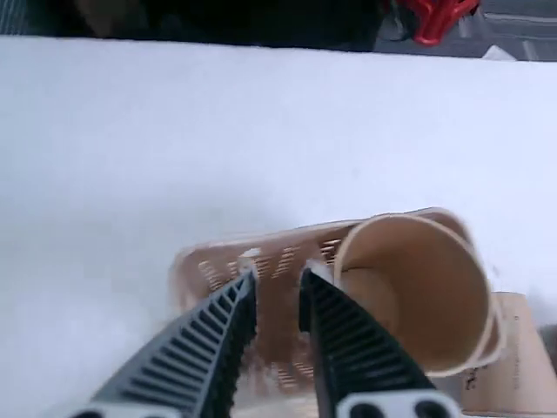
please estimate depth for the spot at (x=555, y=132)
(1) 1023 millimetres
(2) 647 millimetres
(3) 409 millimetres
3
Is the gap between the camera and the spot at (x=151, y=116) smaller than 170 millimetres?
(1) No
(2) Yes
1
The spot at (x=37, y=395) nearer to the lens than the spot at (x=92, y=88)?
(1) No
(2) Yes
2
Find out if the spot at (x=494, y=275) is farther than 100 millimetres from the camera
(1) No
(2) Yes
2
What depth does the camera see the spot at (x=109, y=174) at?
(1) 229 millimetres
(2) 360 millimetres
2
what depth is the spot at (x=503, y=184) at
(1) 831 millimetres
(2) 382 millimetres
2
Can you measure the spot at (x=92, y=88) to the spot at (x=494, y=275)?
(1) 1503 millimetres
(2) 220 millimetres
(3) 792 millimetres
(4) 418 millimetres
4
